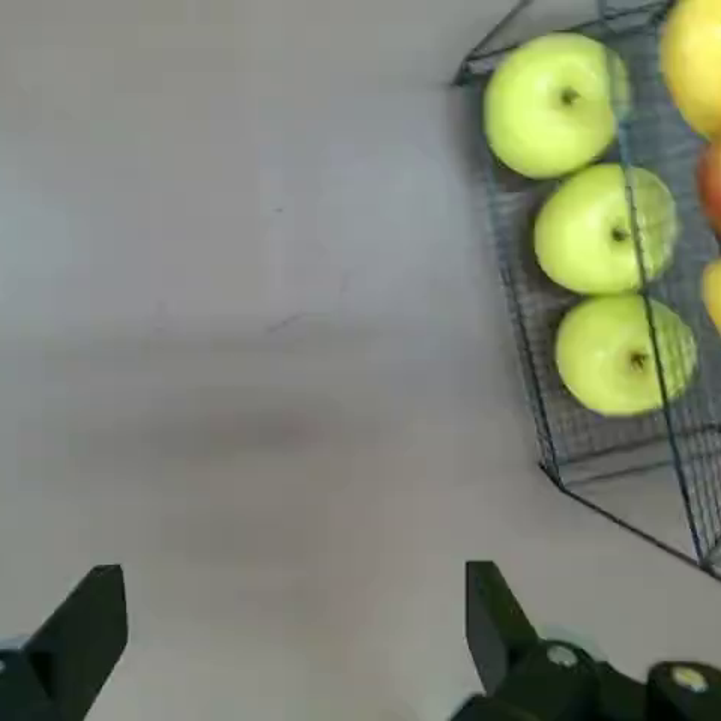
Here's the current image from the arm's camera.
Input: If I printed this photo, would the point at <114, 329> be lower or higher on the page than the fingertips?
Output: higher
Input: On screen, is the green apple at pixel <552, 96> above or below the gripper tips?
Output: above
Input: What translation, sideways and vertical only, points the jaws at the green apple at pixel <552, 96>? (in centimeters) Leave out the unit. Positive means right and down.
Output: 17.6, -22.4
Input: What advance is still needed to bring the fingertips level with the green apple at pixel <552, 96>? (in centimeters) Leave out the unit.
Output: 31.6
